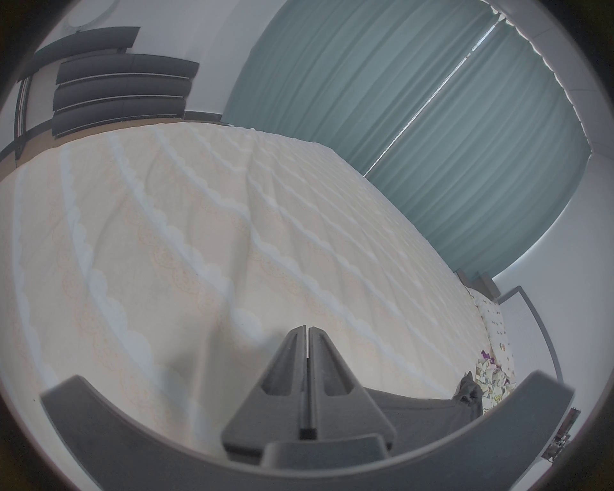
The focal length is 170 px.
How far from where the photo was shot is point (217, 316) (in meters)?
0.11

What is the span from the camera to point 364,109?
1045 mm

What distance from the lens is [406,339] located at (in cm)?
21.1

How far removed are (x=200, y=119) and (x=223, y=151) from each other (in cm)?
191.4

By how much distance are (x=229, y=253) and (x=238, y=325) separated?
0.210ft

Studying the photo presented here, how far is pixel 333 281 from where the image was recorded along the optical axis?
203 mm

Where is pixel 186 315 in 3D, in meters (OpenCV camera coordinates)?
(-0.084, 0.050, 0.096)

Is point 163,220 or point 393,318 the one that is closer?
point 163,220

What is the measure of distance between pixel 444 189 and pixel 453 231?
1.295 ft

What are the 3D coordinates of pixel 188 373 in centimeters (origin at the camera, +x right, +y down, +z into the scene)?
(-7.4, 8.0, 7.4)

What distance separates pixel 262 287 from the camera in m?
0.15

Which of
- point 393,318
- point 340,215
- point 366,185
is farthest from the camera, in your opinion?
point 366,185

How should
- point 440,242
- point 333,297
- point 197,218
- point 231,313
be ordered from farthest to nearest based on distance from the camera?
point 440,242 → point 333,297 → point 197,218 → point 231,313

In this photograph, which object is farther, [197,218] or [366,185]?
[366,185]

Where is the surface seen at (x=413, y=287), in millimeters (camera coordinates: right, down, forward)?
(251, 100, 339)

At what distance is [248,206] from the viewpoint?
19.6cm

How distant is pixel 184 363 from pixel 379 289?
10.24 inches

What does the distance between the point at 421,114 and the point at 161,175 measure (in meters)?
1.57

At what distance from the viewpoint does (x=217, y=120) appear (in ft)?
4.99

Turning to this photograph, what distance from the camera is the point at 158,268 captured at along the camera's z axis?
0.10m

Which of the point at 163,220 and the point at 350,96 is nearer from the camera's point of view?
the point at 163,220

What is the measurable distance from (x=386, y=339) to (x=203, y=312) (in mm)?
214

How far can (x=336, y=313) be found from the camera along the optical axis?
0.569 ft
